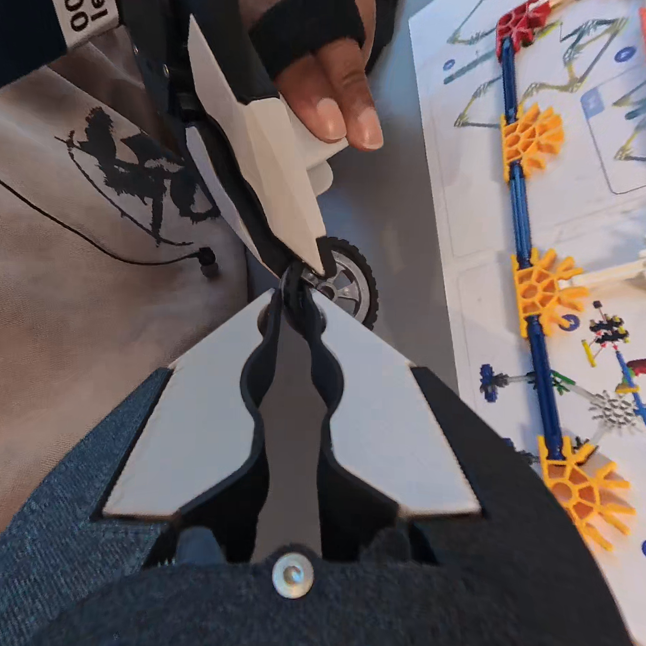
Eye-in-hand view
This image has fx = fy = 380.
<question>What is the range offset of the rod-and-connector model at (x=521, y=222) behind the spot at pixel (x=557, y=409) (mm)?</question>
<answer>around 26 millimetres</answer>
<question>Is the spot at pixel (x=377, y=507) or is the grey table at (x=393, y=197) the farther one from the camera?</question>
<answer>the grey table at (x=393, y=197)</answer>
<question>Now determine: the white instruction sheet at (x=481, y=221) or the spot at pixel (x=579, y=543), which is farther from the camera?</question>
<answer>the white instruction sheet at (x=481, y=221)</answer>
<question>What distance separates the spot at pixel (x=206, y=333) from the camera (mm)?</question>
<answer>around 236 millimetres</answer>
